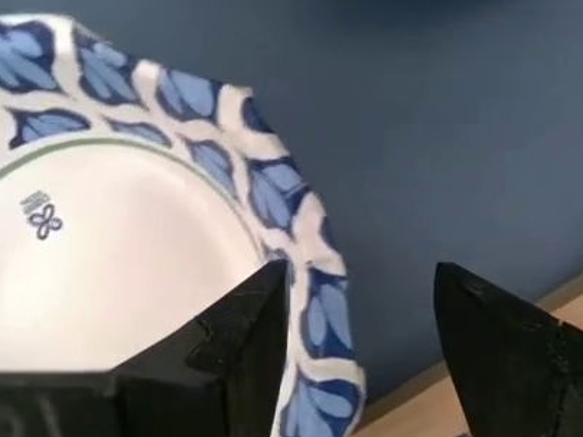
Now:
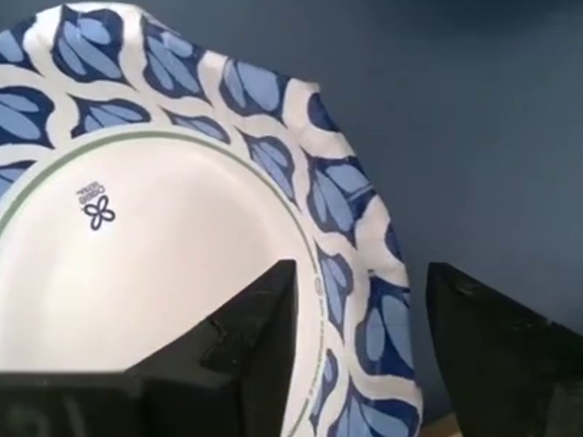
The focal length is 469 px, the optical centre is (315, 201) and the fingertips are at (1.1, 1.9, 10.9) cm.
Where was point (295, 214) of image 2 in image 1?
[239, 213]
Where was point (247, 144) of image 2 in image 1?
[188, 148]
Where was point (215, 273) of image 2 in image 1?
[167, 273]
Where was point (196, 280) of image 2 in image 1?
[150, 281]
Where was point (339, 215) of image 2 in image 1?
[277, 212]
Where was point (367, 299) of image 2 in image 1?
[307, 288]
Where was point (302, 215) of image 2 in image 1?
[246, 214]
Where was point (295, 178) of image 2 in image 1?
[235, 178]
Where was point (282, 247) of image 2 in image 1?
[229, 244]
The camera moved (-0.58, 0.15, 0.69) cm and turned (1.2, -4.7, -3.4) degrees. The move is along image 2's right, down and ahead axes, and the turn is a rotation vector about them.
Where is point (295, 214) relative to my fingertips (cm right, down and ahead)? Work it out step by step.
In image 1: (239, 213)
Lens distortion: small
With the camera's turn undone = (239, 213) rotated by (-1.2, 4.7, 3.4) degrees = (277, 219)
Disparity in x = 277 - 295 = -18 px
Pixels from centre = 277 - 315 = -38 px
Depth = (focal length · move right - pixels from centre · move ahead) / disparity = (469 · (-0.58) - (-38) · 0.69) / (-18) = (-272.02 - (-26.22)) / (-18) = -245.8 / (-18) = 13.7 cm
Right of the camera = (x - centre x) · depth / focal length = (295 - 315) · 13.7 / 469 = -0.6 cm
Down from the camera = (y - centre y) · depth / focal length = (214 - 201) · 13.7 / 469 = 0.4 cm
From the fingertips = (right, down, depth) - fingertips = (-0.6, 0.4, 13.7) - (1.1, 1.9, 10.9) = (-1.7, -1.5, 2.8) cm
Would closing now pinch that exact spot? no
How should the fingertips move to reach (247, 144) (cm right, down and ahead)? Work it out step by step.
In image 1: (188, 148)
Lens distortion: small
With the camera's turn undone = (188, 148) rotated by (-1.2, 4.7, 3.4) degrees = (232, 153)
Disparity in x = 232 - 247 = -15 px
Pixels from centre = 232 - 315 = -83 px
Depth = (focal length · move right - pixels from centre · move ahead) / disparity = (469 · (-0.58) - (-83) · 0.69) / (-15) = (-272.02 - (-57.27)) / (-15) = -214.75 / (-15) = 14.3 cm
Right of the camera = (x - centre x) · depth / focal length = (247 - 315) · 14.3 / 469 = -2.1 cm
Down from the camera = (y - centre y) · depth / focal length = (144 - 201) · 14.3 / 469 = -1.7 cm
From the fingertips = (right, down, depth) - fingertips = (-2.1, -1.7, 14.3) - (1.1, 1.9, 10.9) = (-3.2, -3.6, 3.4) cm
Would closing now pinch that exact spot? no
